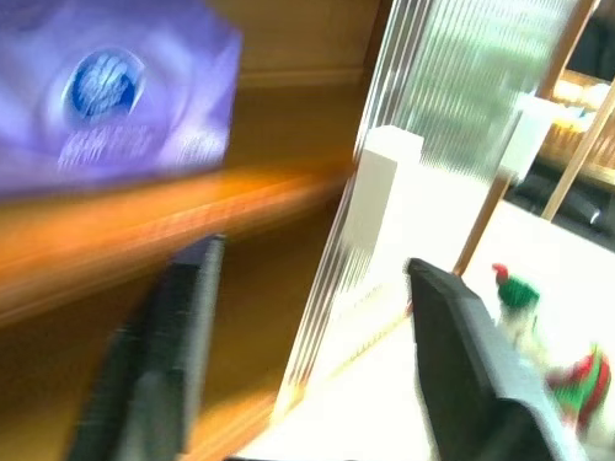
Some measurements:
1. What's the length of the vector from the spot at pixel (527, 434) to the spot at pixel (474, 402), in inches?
Approximately 0.4in.
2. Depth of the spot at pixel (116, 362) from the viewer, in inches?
Looks like 3.0in.
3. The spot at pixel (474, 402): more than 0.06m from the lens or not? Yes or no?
Yes
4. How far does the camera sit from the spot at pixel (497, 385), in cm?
Depth: 8.1cm.
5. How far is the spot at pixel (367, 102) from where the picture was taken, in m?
Estimated at 0.246m.
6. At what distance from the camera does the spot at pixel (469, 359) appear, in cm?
Looks like 8.7cm.
